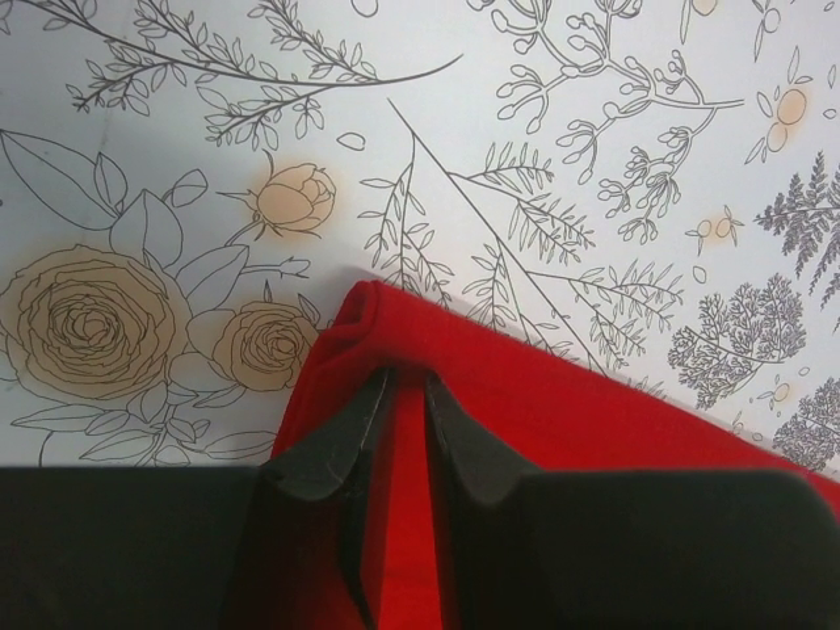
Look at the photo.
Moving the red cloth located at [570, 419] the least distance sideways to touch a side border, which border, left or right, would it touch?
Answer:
Right
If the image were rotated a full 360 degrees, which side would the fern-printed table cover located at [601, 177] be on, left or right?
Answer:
Right
